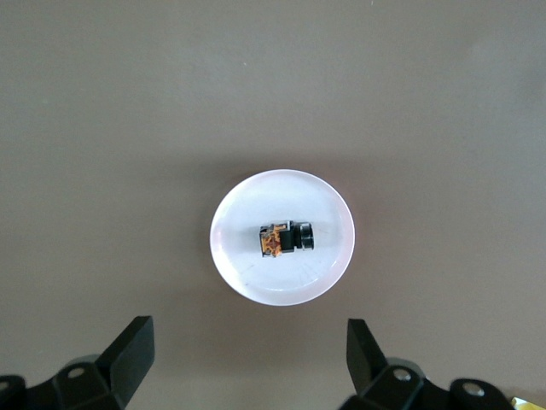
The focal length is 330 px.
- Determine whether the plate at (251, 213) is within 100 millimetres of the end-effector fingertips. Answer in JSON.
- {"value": false}
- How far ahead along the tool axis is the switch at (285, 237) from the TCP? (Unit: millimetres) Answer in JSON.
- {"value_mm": 247}
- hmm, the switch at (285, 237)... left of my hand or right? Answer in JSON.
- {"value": "right"}
